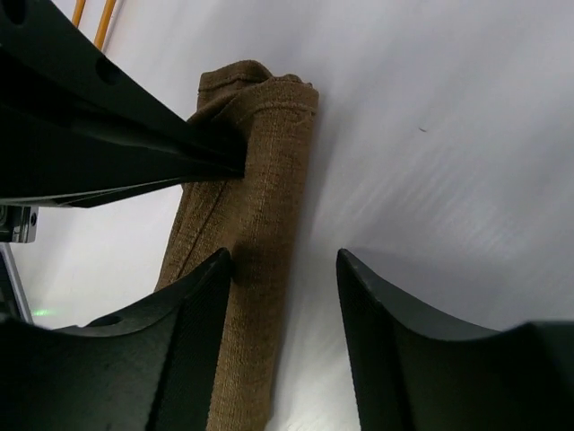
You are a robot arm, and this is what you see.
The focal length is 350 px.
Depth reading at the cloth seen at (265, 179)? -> 15 cm.
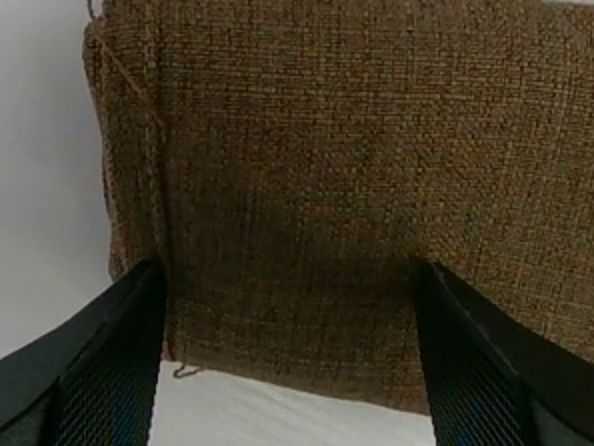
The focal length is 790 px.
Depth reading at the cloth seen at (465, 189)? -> 14 cm.
